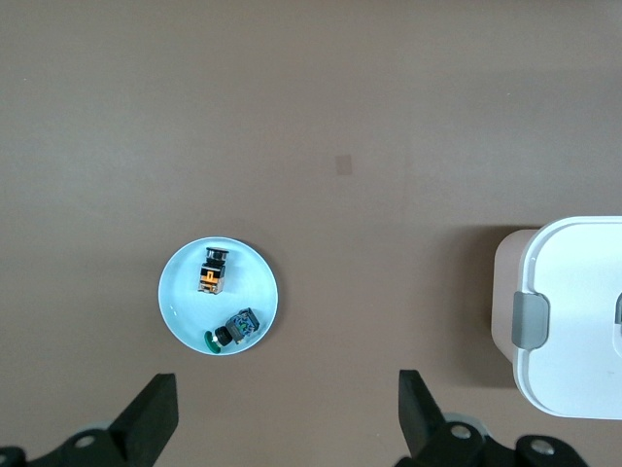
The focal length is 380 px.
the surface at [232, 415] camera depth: 610 millimeters.
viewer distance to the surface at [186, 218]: 586 millimeters.
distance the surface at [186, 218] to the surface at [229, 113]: 175 millimeters.
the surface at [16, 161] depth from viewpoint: 588 millimeters.
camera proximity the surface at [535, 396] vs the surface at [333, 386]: The surface at [535, 396].
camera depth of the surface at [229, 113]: 571 millimeters.
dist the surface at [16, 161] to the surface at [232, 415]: 531 millimeters.
